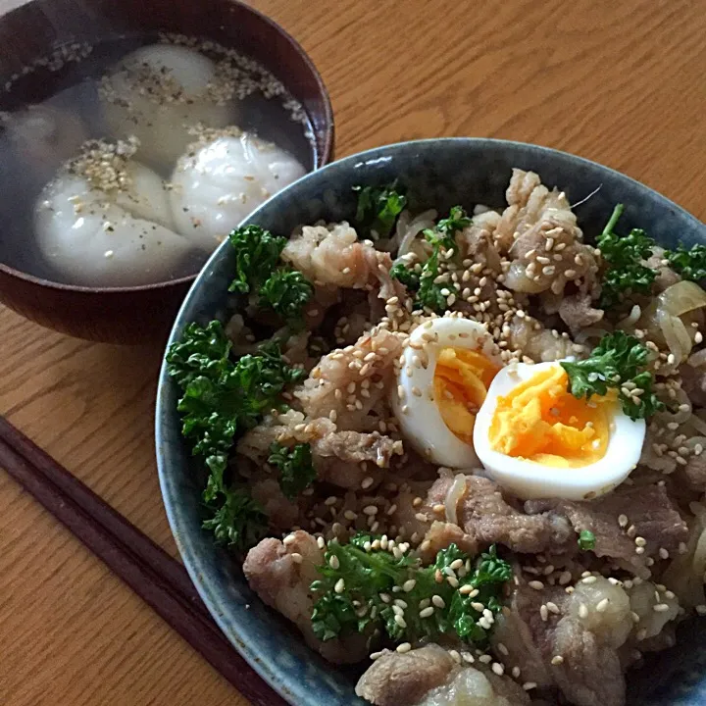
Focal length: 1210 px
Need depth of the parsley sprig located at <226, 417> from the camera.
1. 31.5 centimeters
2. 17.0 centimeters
1
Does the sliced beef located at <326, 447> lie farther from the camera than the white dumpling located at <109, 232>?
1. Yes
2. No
2
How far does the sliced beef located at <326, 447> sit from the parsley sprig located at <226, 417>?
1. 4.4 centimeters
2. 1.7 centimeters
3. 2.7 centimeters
3
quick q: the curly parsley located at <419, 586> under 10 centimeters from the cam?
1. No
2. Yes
1
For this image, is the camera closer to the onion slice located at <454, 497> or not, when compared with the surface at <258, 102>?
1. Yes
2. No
1
